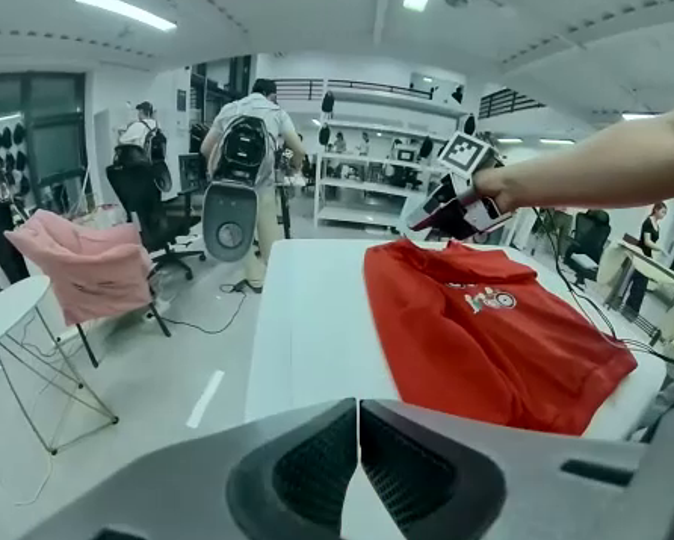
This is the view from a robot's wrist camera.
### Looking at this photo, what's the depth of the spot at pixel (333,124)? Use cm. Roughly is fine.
273 cm

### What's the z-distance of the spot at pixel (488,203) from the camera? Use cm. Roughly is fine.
31 cm

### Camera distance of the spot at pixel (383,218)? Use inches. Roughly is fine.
132 in

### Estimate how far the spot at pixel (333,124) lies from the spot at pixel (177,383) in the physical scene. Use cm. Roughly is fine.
311 cm

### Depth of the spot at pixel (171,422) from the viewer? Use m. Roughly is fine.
0.78 m

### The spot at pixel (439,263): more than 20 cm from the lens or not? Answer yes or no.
Yes

